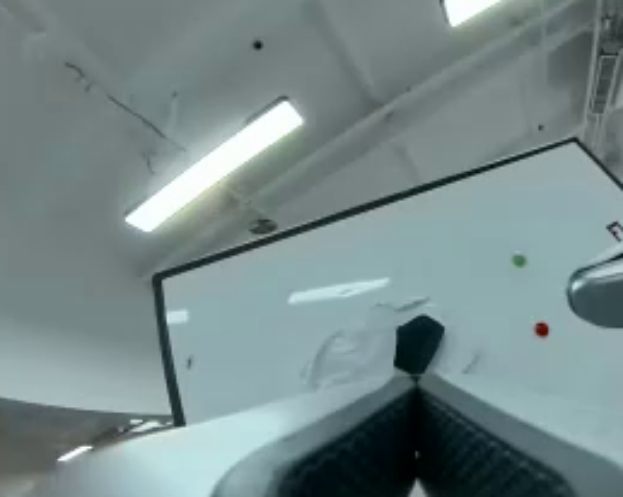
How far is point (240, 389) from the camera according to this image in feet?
2.23

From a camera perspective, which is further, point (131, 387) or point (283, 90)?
point (131, 387)

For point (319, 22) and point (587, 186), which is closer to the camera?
point (587, 186)

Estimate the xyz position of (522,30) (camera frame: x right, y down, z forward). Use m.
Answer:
(1.846, -1.957, 2.509)

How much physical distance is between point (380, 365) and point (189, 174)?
70.42 inches

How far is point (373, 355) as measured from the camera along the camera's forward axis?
2.211ft

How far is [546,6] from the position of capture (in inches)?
93.57

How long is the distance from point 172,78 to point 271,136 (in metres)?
1.10

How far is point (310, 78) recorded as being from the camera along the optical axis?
9.104 ft

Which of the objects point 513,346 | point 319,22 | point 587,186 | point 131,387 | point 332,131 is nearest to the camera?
point 513,346

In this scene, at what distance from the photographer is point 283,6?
2251 mm

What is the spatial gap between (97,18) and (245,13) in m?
0.99

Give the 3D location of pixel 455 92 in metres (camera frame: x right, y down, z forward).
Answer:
(1.281, -1.417, 2.923)

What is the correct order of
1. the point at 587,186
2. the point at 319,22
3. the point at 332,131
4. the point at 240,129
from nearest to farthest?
the point at 587,186
the point at 240,129
the point at 319,22
the point at 332,131

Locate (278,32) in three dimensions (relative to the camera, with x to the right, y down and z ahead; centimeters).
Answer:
(-29.9, -156.1, 241.1)

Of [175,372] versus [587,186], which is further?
[587,186]

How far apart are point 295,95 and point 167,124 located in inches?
41.40

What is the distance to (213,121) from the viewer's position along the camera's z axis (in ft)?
9.49

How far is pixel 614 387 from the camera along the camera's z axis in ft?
1.82

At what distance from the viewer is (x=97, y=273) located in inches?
144.47

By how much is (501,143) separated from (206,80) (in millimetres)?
3262

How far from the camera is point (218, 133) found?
117.72 inches

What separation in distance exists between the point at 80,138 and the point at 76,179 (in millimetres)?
413
